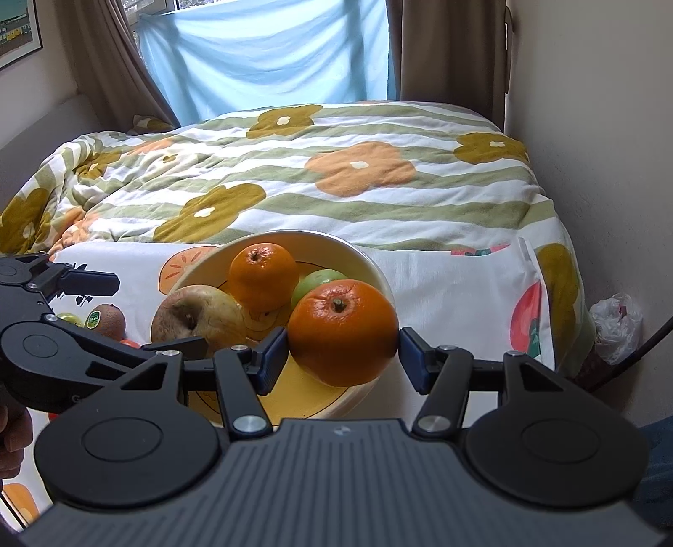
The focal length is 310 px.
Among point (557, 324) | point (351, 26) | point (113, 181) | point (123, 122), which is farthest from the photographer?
point (123, 122)

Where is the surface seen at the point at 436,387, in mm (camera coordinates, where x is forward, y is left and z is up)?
(73, -25, -33)

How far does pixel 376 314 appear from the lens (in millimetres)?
129

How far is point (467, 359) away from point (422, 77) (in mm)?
1356

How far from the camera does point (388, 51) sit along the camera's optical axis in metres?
1.20

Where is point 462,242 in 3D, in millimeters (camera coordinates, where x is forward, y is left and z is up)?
(550, -227, 32)

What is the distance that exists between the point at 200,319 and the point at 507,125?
1373 millimetres

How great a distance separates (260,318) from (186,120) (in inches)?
66.43

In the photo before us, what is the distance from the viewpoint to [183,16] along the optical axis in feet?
3.48

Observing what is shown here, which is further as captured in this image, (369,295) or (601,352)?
(601,352)

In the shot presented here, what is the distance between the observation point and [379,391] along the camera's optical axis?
0.21m

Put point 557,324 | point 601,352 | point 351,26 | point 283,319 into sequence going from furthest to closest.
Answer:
point 351,26 > point 601,352 > point 557,324 > point 283,319

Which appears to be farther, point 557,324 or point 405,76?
point 405,76

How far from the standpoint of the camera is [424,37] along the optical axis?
3.258ft

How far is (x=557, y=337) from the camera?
420 millimetres

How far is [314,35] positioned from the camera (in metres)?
1.17

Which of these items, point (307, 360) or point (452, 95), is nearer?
point (307, 360)

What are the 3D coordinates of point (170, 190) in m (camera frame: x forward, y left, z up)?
(0.855, 0.528, 0.217)

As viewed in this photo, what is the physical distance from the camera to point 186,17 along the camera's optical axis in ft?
3.50

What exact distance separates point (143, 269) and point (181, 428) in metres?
0.36

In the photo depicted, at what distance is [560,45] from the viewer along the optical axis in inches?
22.75

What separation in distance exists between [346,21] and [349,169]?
91.6 centimetres

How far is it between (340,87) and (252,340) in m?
1.43
